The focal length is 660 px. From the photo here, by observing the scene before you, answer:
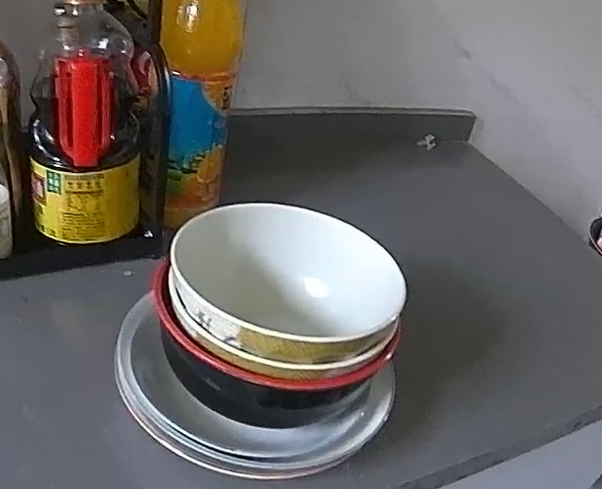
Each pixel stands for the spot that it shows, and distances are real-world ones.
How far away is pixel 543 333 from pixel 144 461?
447mm

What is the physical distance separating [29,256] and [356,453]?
0.331 metres

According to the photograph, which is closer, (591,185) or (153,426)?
(153,426)

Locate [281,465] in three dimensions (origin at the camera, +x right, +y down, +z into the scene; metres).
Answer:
(-0.011, 0.141, 0.406)

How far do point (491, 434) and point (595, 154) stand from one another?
0.971 metres

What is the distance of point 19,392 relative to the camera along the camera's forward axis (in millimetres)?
453

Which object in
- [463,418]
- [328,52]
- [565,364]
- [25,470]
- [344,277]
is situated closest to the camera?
[25,470]

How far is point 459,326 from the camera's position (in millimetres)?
643

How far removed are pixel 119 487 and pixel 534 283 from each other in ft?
1.759

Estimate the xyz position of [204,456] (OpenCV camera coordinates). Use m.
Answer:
(-0.060, 0.135, 0.400)

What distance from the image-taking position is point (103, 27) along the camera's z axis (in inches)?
20.29

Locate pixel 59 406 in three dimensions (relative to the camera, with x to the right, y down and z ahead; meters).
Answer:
(-0.178, 0.119, 0.452)

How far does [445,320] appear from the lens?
645 millimetres

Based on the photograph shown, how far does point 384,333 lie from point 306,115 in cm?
53.2

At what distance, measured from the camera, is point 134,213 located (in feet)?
1.963

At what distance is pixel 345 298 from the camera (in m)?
0.480

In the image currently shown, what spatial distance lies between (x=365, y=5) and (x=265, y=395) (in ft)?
2.022

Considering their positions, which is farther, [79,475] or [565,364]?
[565,364]

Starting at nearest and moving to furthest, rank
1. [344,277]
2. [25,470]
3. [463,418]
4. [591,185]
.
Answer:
[25,470], [344,277], [463,418], [591,185]

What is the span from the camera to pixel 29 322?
1.692ft

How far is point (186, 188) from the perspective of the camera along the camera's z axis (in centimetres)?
64.0

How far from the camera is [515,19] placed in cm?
97.5

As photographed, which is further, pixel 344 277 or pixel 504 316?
pixel 504 316
